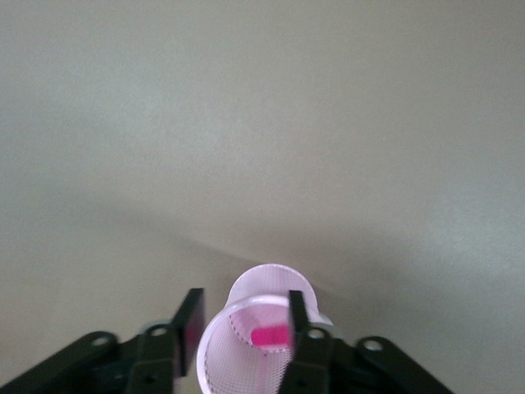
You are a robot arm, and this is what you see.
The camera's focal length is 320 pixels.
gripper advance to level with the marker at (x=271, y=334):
0.101 m
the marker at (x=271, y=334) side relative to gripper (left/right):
right
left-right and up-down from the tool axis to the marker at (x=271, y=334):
0.016 m to the right; 0.061 m down
